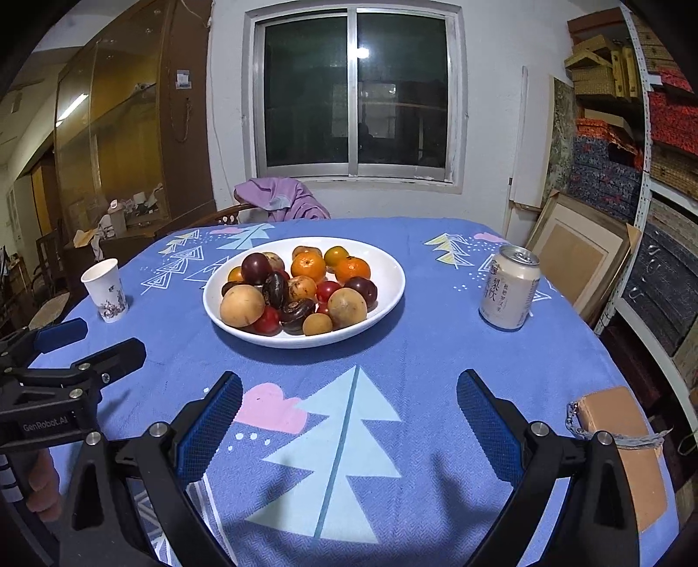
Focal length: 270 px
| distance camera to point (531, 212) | 124 centimetres. |
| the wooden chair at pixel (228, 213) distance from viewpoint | 112 centimetres. |
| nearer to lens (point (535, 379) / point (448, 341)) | Point (535, 379). |
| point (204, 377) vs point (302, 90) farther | Point (302, 90). |
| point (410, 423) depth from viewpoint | 20 centimetres. |
